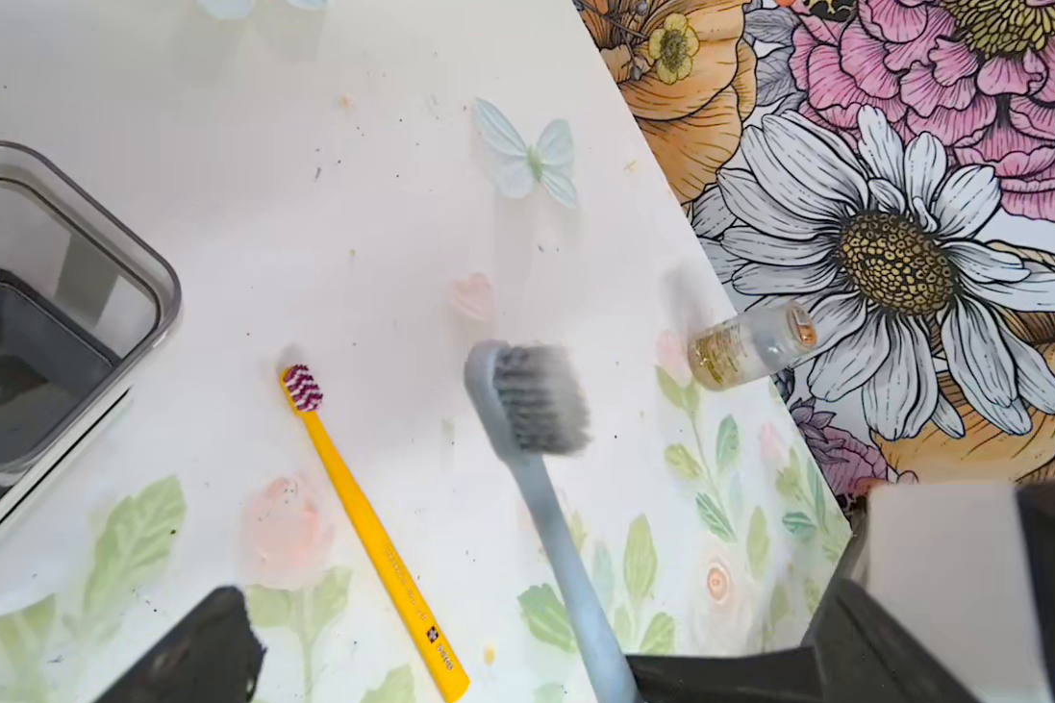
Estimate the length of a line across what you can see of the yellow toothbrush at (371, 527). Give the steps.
Physical span ≈ 18.1 cm
Edge pixels: (288, 365), (459, 697)
Apparent span = √((459 - 288)² + (697 - 365)²) = 373 px
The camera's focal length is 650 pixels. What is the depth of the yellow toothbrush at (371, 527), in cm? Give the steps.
Depth = focal length · physical span / apparent span = 650 · 18.1 / 373 = 31.5 cm
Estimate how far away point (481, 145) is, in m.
0.504
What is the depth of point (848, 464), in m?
0.683
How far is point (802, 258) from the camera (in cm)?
65.5
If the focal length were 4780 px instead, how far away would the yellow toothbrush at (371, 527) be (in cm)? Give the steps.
Depth = focal length · physical span / apparent span = 4780 · 18.1 / 373 = 232.0 cm
